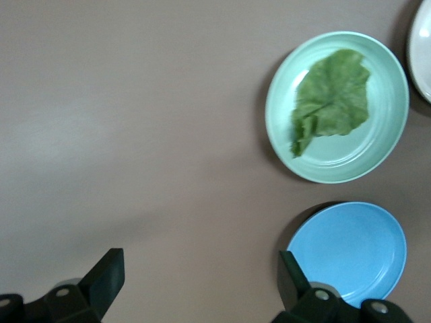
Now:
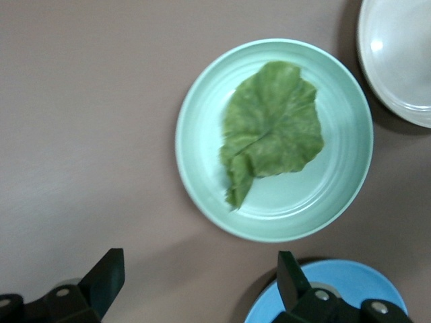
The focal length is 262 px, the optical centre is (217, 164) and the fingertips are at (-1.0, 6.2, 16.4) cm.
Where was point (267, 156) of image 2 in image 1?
[328, 120]
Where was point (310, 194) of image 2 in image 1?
[351, 153]
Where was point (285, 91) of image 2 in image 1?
[349, 73]
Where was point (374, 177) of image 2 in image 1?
[400, 147]
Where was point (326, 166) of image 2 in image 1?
[366, 134]
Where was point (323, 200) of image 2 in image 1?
[360, 158]
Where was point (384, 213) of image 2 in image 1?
[402, 175]
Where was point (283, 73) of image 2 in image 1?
[351, 59]
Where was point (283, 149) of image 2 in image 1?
[338, 116]
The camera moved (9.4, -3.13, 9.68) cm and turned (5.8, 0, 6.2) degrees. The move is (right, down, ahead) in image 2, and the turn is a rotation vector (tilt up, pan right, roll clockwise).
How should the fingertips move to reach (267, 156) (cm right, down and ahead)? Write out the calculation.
Match in image 1: (328, 120)
Lens distortion: small
Corrected for the turn = (328, 120) rotated by (-5.8, 0, -6.2) degrees = (323, 135)
Shift in x = 323 − 267 = 56 px
Pixels from centre = 323 − 217 = 106 px
Depth = (focal length × move right − pixels from centre × move ahead) ÷ shift = (262 × 9.4 − 106 × 9.68) ÷ 56 = (2462.8 − 1026.08) ÷ 56 = 1436.72 ÷ 56 = 25.7 cm
Right of the camera = (x − centre x) × depth ÷ focal length = (267 − 217) × 25.7 ÷ 262 = 4.9 cm
Down from the camera = (y − centre y) × depth ÷ focal length = (156 − 164) × 25.7 ÷ 262 = -0.8 cm
Offset = (right, down, depth) − fingertips = (4.9, -0.8, 25.7) − (-1.0, 6.2, 16.4) = (5.9, -7.0, 9.3) cm
Between the fingers? no
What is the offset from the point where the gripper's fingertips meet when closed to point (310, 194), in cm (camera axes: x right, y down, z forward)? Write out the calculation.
Match in image 1: (351, 153)
Lens distortion: small
Corrected for the turn = (351, 153) rotated by (-5.8, 0, -6.2) degrees = (350, 165)
Shift in x = 350 − 310 = 40 px
Pixels from centre = 350 − 217 = 133 px
Depth = (focal length × move right − pixels from centre × move ahead) ÷ shift = (262 × 9.4 − 133 × 9.68) ÷ 40 = (2462.8 − 1287.44) ÷ 40 = 1175.36 ÷ 40 = 29.4 cm
Right of the camera = (x − centre x) × depth ÷ focal length = (310 − 217) × 29.4 ÷ 262 = 10.4 cm
Down from the camera = (y − centre y) × depth ÷ focal length = (194 − 164) × 29.4 ÷ 262 = 3.4 cm
Offset = (right, down, depth) − fingertips = (10.4, 3.4, 29.4) − (-1.0, 6.2, 16.4) = (11.4, -2.8, 13.0) cm
Between the fingers? no
